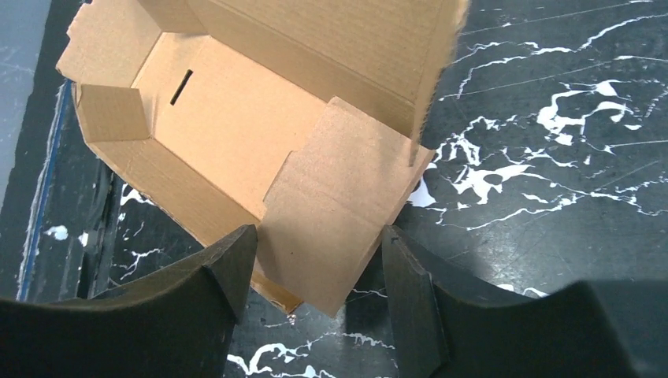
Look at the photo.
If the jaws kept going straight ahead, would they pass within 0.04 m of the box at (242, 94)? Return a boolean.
false
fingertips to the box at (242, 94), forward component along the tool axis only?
The box at (242, 94) is 12.3 cm ahead.
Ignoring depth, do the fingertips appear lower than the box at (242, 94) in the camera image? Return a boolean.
True.
